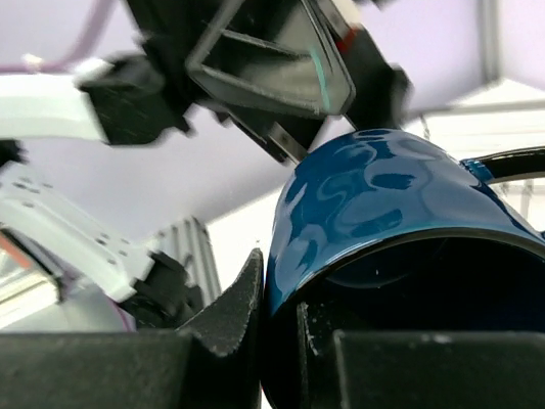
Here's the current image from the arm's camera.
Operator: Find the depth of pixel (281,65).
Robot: about 169 mm
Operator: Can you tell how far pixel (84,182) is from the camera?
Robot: about 774 mm
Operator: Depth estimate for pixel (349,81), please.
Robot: about 146 mm
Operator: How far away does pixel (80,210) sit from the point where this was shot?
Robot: about 492 mm
